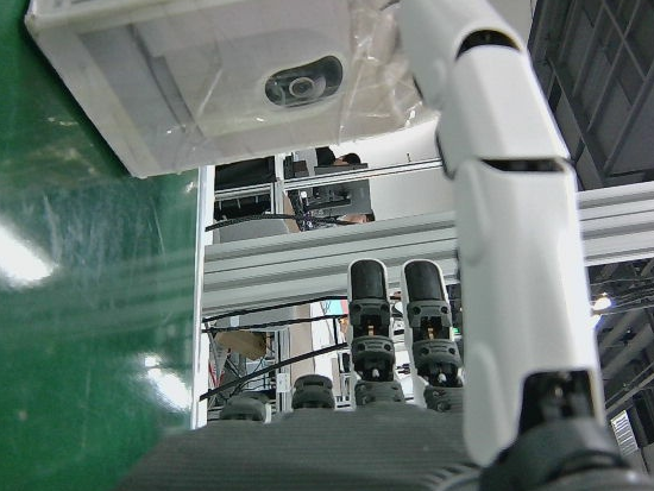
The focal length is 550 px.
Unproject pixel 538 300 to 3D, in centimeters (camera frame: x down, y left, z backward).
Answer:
(0.8, -3.2, -8.3)

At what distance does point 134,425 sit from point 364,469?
15.5 centimetres

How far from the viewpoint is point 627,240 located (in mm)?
469

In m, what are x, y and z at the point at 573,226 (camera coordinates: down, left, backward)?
(-0.003, -0.040, -0.089)

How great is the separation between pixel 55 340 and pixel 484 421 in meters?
0.14

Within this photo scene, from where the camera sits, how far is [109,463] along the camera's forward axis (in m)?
0.20

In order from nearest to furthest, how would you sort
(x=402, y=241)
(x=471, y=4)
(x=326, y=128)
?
1. (x=471, y=4)
2. (x=326, y=128)
3. (x=402, y=241)

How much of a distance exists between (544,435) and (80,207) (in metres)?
0.18

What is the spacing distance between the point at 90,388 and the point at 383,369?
0.357ft

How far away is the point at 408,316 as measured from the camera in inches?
9.89

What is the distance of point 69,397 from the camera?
17.8cm

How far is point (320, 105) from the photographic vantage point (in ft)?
0.76

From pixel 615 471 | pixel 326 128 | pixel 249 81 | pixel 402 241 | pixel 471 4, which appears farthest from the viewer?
pixel 402 241

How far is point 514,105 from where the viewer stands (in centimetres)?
9.4

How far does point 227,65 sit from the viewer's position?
21.0cm

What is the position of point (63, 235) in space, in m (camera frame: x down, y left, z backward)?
(-0.003, 0.091, -0.190)

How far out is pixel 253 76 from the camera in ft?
0.71

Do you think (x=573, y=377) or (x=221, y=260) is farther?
(x=221, y=260)

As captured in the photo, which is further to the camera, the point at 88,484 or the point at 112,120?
the point at 112,120

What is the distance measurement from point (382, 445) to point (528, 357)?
3.9 centimetres

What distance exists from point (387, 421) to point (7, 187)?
128mm

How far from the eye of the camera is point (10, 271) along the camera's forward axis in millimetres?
156

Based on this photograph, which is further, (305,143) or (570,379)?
(305,143)
